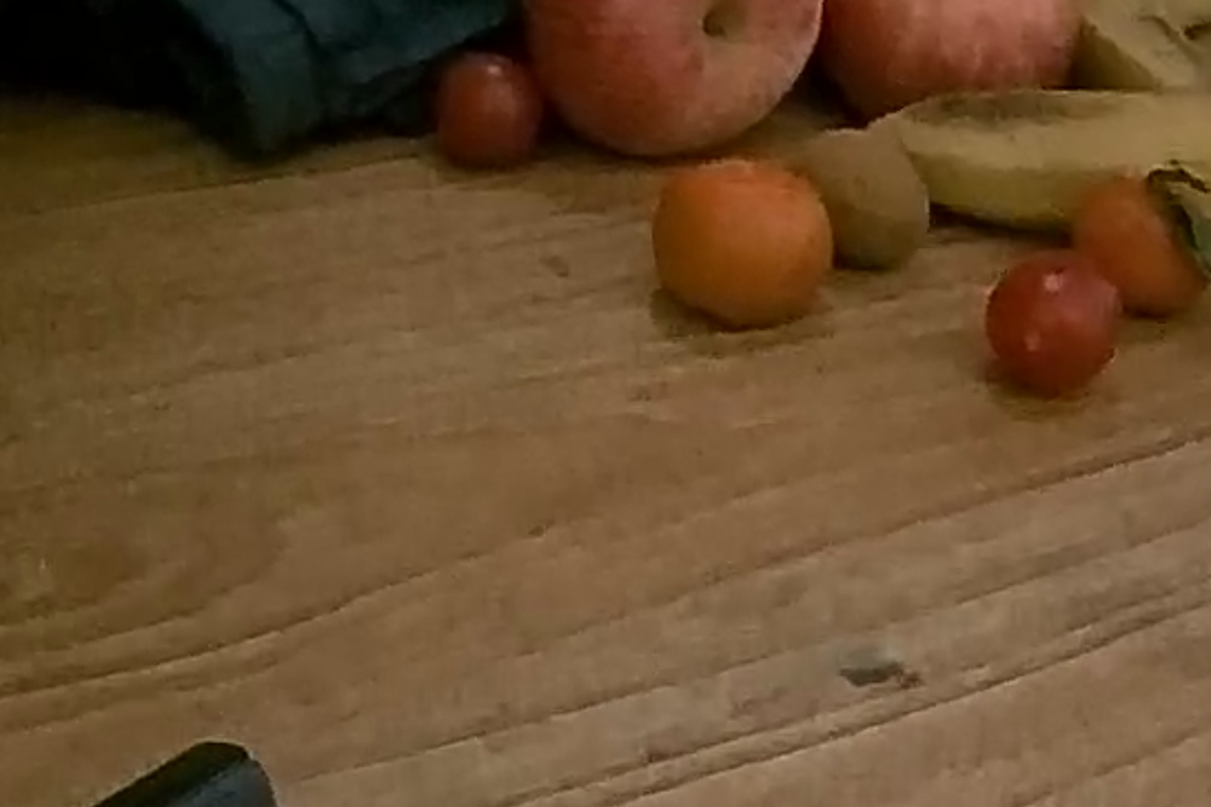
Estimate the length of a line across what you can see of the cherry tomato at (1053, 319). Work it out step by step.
Physical size ≈ 2.5 cm
Edge pixels: (1053, 253), (1053, 395)
Size in pixels = 395 − 253 = 142 px
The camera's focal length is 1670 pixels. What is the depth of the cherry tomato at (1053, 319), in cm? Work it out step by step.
Depth = focal length × physical size / size in pixels = 1670 × 2.5 / 142 = 29.4 cm
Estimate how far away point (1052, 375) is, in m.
0.29
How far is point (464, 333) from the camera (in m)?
0.29
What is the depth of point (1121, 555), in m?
0.25
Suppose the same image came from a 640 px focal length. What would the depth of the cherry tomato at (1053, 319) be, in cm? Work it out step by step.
Depth = focal length × physical size / size in pixels = 640 × 2.5 / 142 = 11.3 cm
